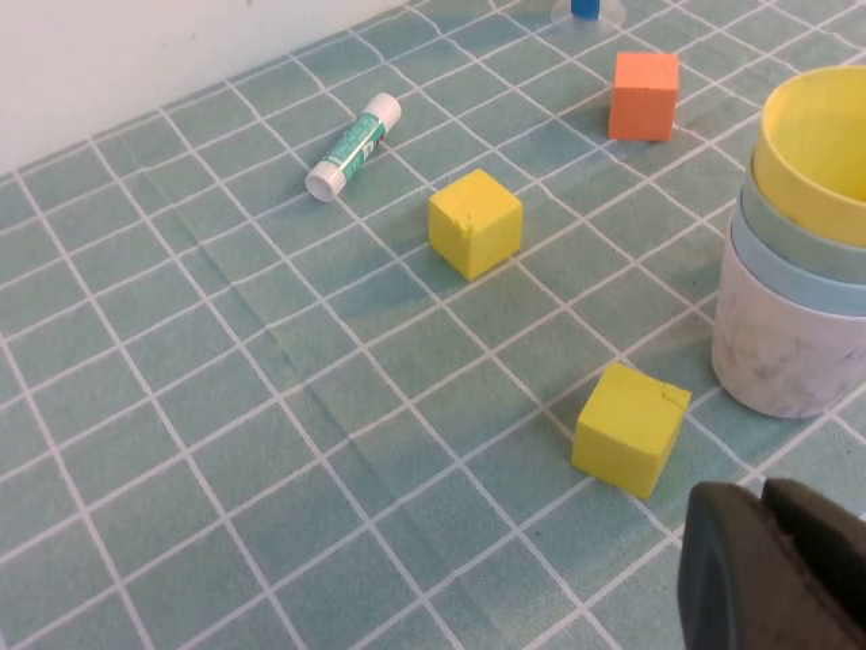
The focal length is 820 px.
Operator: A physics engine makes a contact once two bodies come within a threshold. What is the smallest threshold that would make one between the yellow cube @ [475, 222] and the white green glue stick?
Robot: 71 millimeters
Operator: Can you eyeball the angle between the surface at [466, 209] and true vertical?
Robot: 89 degrees
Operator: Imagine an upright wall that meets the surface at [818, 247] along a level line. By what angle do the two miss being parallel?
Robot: 1 degree
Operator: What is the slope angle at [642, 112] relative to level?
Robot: 89 degrees
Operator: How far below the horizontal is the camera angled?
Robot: 50 degrees
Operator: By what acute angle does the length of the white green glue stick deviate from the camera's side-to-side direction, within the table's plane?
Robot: 60 degrees
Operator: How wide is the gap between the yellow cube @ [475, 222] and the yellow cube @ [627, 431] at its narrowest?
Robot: 100 millimeters
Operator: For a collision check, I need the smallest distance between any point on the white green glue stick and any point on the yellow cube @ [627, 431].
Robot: 204 millimeters
